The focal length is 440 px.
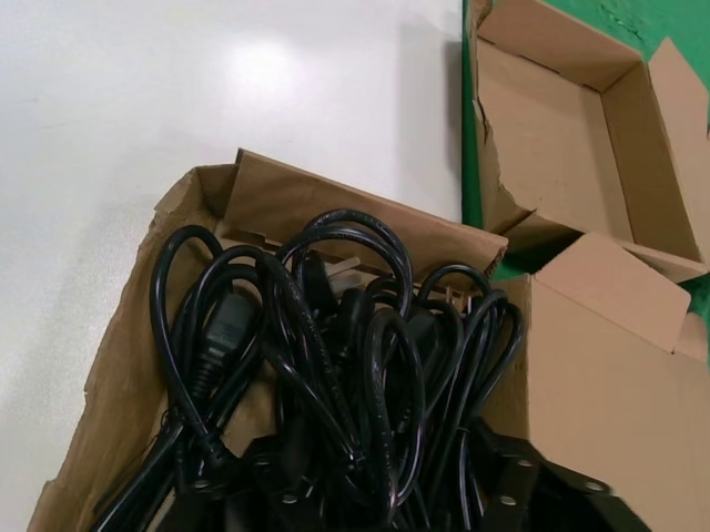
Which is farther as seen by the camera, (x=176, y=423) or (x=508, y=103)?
(x=508, y=103)

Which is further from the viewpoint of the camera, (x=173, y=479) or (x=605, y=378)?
(x=605, y=378)

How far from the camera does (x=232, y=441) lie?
230 mm

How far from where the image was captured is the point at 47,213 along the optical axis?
0.24 metres

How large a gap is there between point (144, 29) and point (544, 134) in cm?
35.3

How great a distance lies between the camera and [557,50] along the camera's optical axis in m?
0.44

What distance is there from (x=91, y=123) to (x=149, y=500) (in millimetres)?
225

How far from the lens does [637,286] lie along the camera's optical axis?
31.9 centimetres

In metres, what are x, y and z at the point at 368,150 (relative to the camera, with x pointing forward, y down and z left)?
(0.341, -0.093, -0.009)

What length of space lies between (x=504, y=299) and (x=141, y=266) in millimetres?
207

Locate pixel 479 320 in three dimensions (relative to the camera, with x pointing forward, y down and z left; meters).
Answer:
(0.263, 0.032, -0.074)

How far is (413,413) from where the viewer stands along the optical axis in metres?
0.19

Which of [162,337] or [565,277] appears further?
[565,277]

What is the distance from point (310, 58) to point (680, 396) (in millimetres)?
402

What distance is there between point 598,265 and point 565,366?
0.08 metres

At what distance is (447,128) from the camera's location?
38.0cm

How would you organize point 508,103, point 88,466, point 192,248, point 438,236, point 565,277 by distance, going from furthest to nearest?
point 508,103 → point 565,277 → point 438,236 → point 192,248 → point 88,466

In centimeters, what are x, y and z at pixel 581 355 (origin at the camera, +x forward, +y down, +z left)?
(29.6, 5.9, -15.4)

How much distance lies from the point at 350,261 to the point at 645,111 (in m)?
0.36

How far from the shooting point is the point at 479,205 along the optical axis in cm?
32.6

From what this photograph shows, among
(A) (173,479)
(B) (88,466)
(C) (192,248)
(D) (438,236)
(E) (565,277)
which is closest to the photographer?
(B) (88,466)

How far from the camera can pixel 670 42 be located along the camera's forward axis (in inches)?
18.41

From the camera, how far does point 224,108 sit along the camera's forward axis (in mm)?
311
